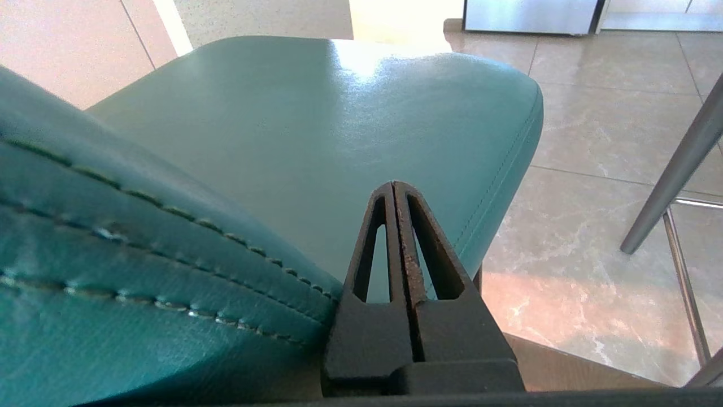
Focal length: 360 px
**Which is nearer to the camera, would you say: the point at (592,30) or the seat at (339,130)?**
The seat at (339,130)

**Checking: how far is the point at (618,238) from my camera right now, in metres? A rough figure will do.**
About 0.91 metres

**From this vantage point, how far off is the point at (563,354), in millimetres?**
About 721 millimetres

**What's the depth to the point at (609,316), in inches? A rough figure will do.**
About 30 inches

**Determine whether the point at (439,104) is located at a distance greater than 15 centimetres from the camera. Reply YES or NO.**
YES

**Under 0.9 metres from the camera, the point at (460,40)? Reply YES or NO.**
NO

